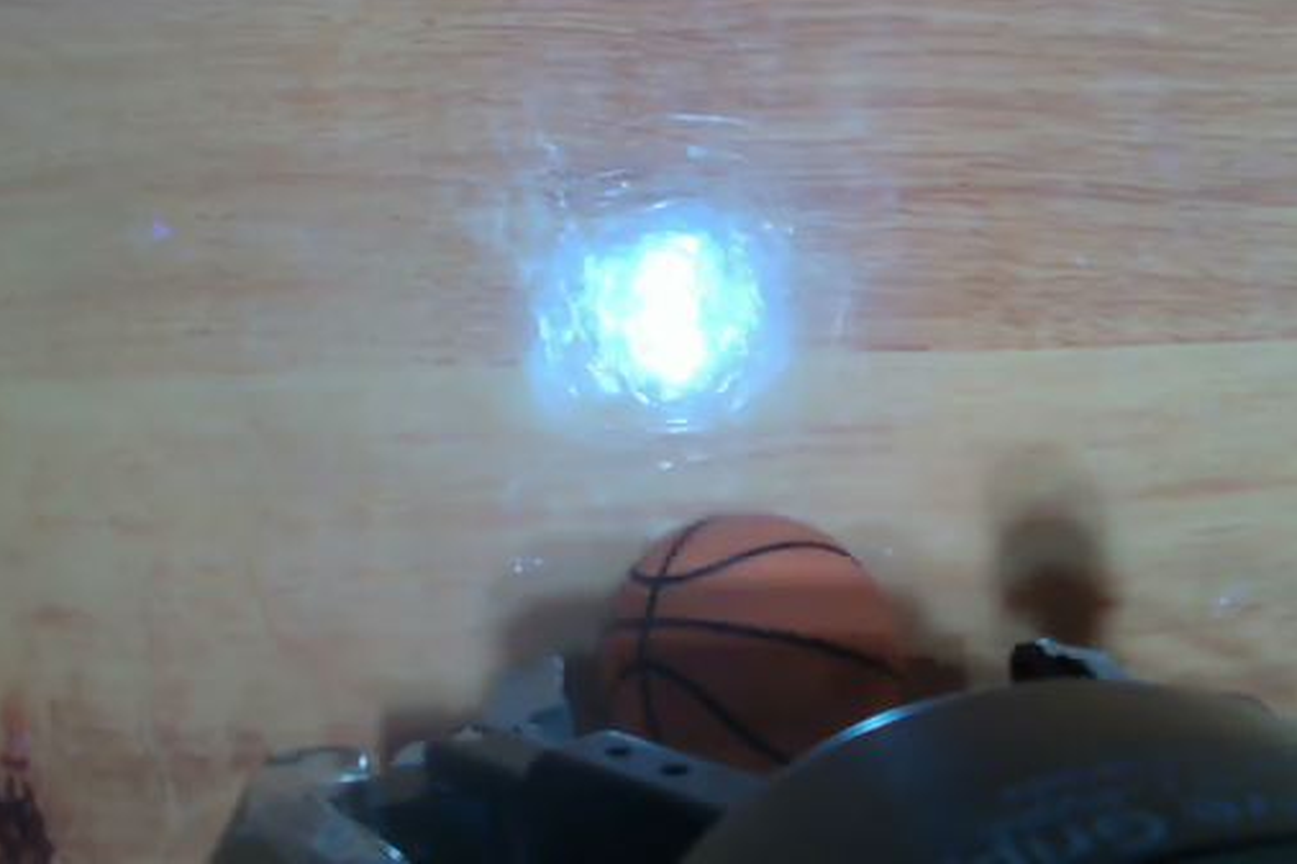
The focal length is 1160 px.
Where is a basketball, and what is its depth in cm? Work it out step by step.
Pixel: (754, 649)
Edges: (603, 643), (900, 643)
Span in the image = 900 - 603 = 297 px
Actual span: about 5.7 cm
Distance from the camera = focal length * actual span / span in the image = 1160 * 5.7 / 297 = 22.3 cm
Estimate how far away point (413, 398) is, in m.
0.27
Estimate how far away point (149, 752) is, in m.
0.27
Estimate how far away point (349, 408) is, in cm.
27.5
